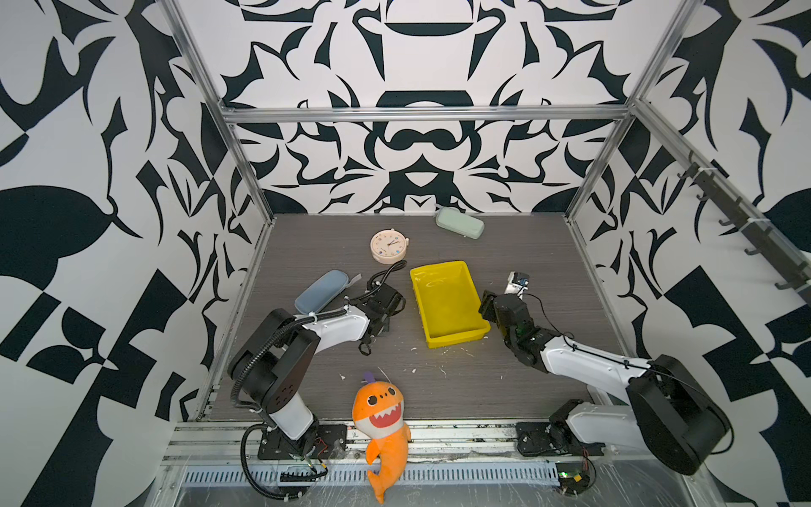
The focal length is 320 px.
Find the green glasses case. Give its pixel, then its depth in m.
(470, 227), 1.168 m
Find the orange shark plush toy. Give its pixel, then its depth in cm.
(377, 407), 71.9 cm
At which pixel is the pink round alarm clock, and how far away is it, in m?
(388, 246), 1.107 m
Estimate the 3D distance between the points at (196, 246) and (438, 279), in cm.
70.6
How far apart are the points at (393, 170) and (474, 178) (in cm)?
29.2
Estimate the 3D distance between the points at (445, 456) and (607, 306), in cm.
70.0
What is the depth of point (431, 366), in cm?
87.2
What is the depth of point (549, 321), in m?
0.778
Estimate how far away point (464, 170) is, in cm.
113.6
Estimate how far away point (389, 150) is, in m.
1.074
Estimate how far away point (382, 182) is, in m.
1.162
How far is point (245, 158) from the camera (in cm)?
106.9
